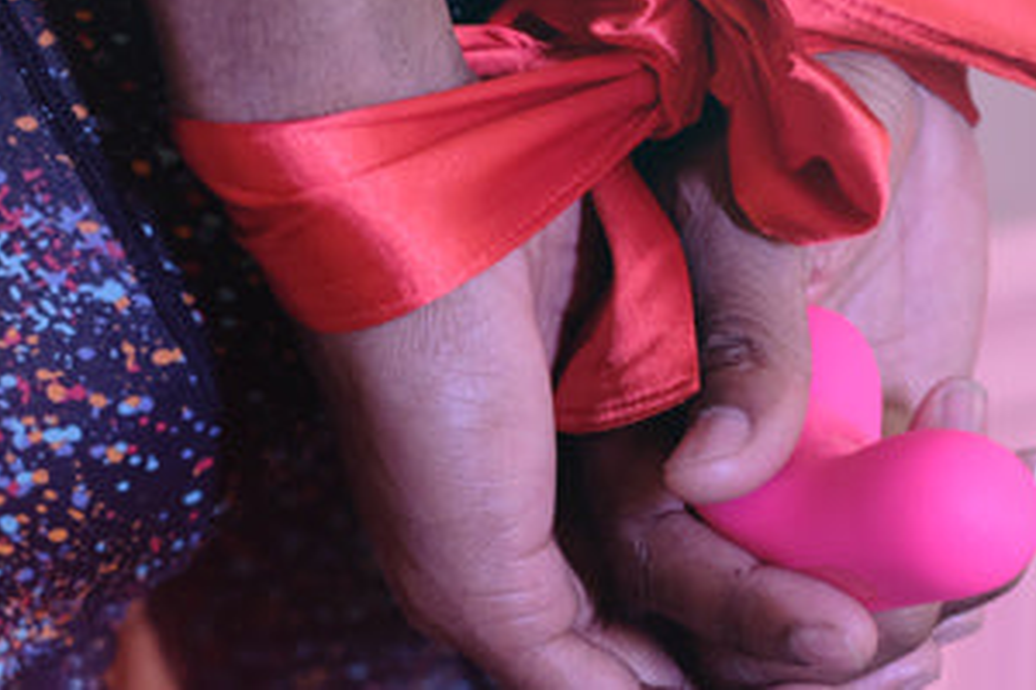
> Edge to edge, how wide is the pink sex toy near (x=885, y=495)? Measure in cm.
around 4.0 centimetres
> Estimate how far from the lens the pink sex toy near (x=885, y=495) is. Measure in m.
around 0.559 metres
